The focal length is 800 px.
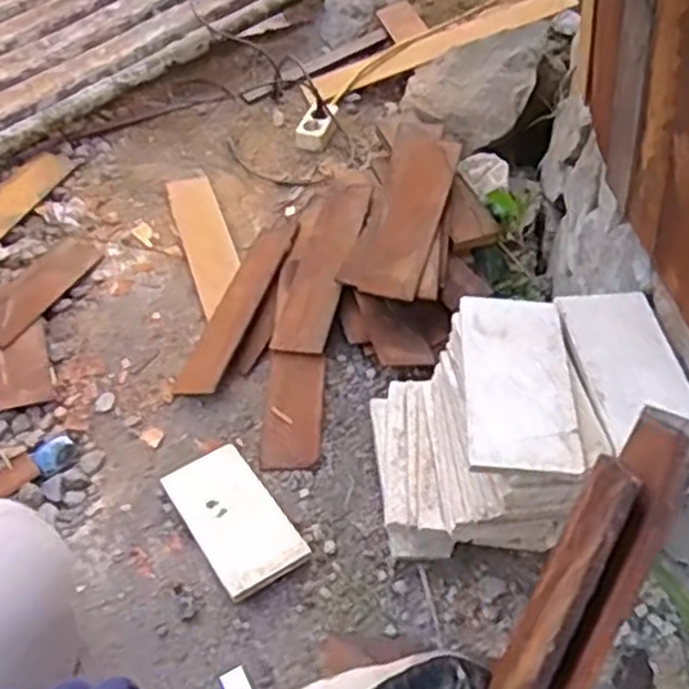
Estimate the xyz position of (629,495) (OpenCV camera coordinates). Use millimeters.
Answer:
(97, 51, 283)

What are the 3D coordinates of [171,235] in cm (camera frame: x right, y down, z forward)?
(-29.4, -18.6, 133.8)

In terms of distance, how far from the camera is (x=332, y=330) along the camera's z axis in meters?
1.147

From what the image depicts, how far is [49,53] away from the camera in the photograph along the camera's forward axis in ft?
5.185

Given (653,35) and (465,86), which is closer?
(653,35)

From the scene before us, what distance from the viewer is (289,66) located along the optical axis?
5.299 feet

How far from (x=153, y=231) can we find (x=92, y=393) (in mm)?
339

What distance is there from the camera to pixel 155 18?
1.619 meters

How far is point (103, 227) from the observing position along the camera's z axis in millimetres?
1339

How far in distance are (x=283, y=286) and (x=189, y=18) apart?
30.86 inches

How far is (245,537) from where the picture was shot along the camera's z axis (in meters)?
0.936

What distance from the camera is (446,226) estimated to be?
1193mm

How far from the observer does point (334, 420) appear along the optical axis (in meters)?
1.071

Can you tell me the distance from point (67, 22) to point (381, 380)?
43.39 inches

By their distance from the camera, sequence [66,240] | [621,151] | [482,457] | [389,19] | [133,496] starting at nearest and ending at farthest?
[482,457]
[621,151]
[133,496]
[66,240]
[389,19]

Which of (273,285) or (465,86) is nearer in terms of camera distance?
(273,285)

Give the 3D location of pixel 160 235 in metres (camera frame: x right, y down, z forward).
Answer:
(-0.312, -0.186, 1.333)

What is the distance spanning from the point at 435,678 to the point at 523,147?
1255 millimetres

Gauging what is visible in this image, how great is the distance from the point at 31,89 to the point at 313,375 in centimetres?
84.9

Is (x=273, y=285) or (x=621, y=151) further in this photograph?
(x=273, y=285)

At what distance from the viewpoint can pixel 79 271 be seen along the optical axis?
4.160ft

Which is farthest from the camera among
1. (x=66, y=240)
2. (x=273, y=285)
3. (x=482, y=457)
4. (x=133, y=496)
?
(x=66, y=240)

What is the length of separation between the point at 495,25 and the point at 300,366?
3.008 feet
